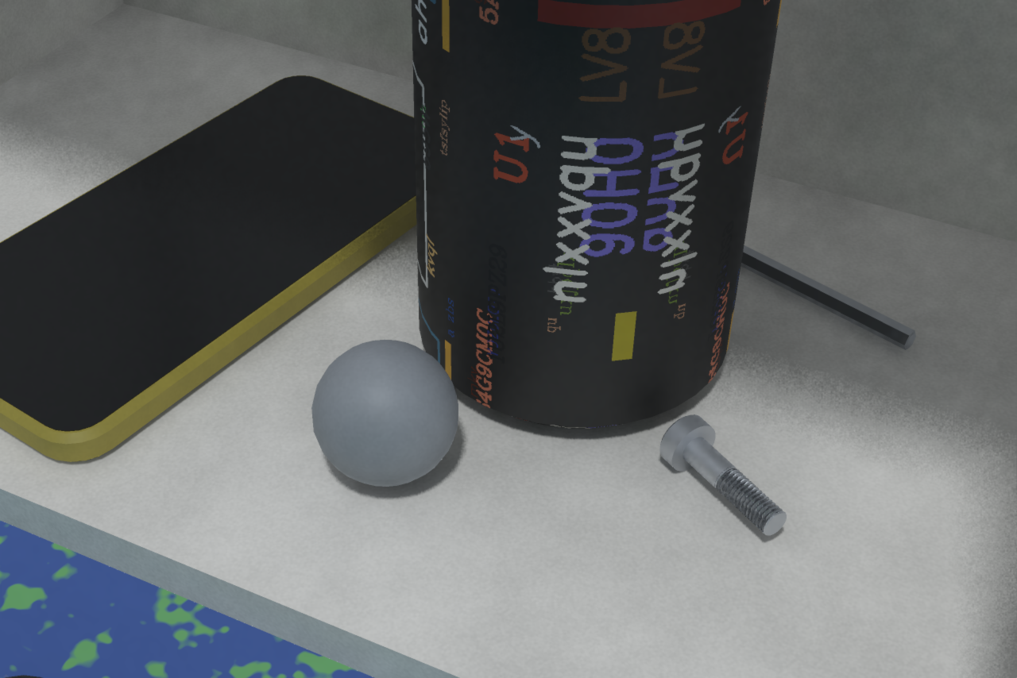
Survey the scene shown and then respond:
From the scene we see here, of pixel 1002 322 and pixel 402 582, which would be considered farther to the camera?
pixel 1002 322

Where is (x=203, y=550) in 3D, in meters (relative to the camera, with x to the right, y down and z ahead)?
(-0.059, 0.041, 0.280)

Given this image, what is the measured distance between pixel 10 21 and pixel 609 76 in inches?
9.00

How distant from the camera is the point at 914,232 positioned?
366mm

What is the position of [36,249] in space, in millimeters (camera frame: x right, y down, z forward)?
(-110, -21, 339)

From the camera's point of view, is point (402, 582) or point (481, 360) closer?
point (402, 582)

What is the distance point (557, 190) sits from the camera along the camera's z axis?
26.4cm

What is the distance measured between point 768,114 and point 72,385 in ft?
0.608

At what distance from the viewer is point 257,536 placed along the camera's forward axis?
28.3 cm

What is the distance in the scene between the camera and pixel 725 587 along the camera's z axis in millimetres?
276

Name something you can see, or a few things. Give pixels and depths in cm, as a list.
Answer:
- bolt [728, 479]: 28.7 cm

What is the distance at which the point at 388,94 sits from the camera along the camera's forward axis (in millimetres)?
413

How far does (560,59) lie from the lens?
24.7cm

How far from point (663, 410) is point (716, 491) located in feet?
0.067

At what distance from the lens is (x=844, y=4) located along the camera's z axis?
13.68 inches

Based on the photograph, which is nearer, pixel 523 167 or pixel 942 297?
pixel 523 167

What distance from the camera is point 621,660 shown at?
0.262 meters

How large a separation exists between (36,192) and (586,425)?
0.164m
